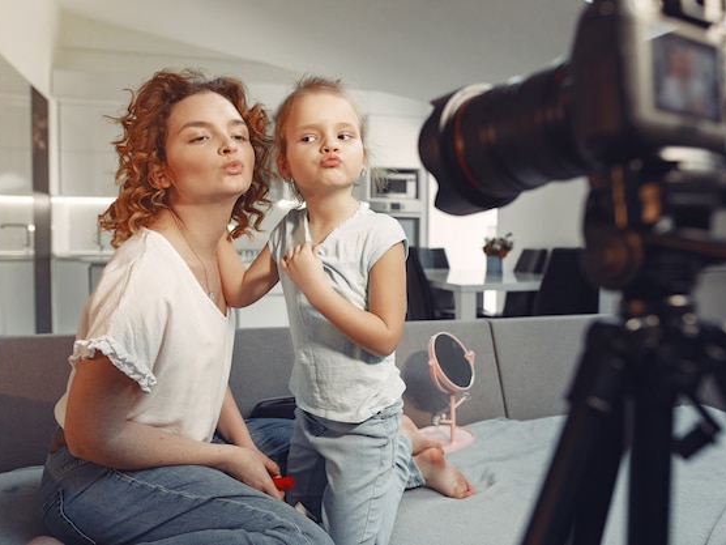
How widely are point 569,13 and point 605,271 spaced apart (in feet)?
11.1

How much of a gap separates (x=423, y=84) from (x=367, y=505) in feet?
15.4

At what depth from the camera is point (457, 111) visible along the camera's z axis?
1.91 feet

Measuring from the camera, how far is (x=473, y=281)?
10.9ft

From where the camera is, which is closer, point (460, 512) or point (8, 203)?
point (460, 512)

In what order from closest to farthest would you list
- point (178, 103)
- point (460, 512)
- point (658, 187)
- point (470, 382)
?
point (658, 187)
point (178, 103)
point (460, 512)
point (470, 382)

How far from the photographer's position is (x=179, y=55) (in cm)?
593

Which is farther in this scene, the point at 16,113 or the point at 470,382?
the point at 16,113

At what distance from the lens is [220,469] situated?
99 centimetres

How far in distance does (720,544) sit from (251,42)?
5.21m

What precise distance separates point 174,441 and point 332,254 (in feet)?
1.32

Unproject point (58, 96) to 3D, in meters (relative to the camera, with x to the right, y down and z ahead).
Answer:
(-2.47, -1.43, 4.98)

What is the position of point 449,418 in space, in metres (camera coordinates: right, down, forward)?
(0.23, 0.39, 1.66)

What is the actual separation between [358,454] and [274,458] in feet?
0.89

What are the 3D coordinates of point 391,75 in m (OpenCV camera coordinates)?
(0.24, -1.67, 5.23)

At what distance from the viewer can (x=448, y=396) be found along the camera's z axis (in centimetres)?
168

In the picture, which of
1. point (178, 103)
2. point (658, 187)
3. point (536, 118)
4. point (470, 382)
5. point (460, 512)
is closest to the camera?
point (658, 187)

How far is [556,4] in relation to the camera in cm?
331

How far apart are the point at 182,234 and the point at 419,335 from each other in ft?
2.71

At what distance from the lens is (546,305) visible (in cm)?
331

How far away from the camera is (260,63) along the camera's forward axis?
598 cm

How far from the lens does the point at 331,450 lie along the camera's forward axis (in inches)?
41.7

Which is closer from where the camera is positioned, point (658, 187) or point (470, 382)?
point (658, 187)
